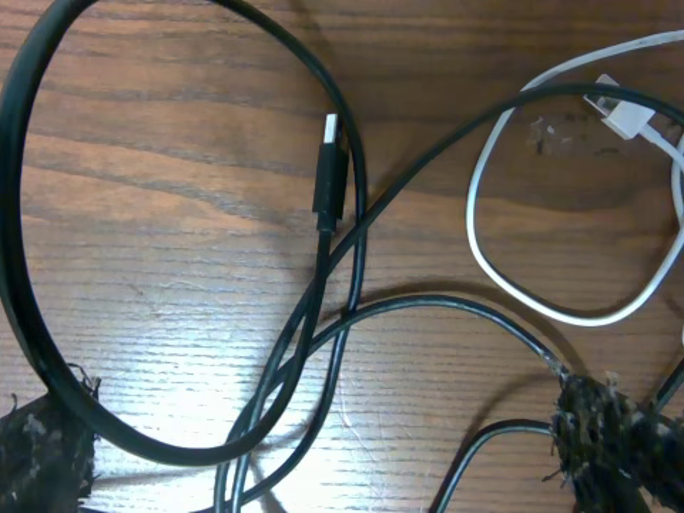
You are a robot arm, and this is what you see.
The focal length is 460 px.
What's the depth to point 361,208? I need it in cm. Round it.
19 cm.
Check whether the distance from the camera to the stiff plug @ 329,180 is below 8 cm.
No.
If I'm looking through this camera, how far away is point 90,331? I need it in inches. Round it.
7 in.
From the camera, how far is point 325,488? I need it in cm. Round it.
20 cm.
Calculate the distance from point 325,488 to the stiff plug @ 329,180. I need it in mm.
132 mm.
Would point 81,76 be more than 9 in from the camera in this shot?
No.
